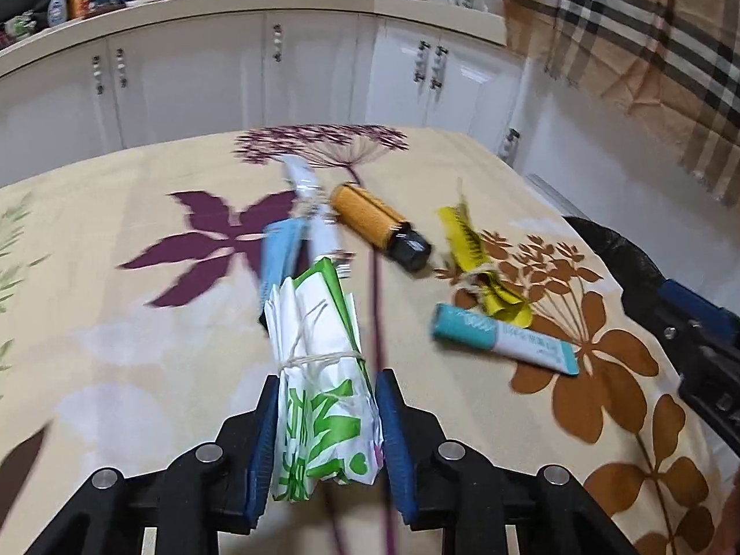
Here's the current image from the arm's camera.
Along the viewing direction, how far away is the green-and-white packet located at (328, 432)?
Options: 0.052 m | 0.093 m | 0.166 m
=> 0.093 m
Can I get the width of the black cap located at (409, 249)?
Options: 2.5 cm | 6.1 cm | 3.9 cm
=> 2.5 cm
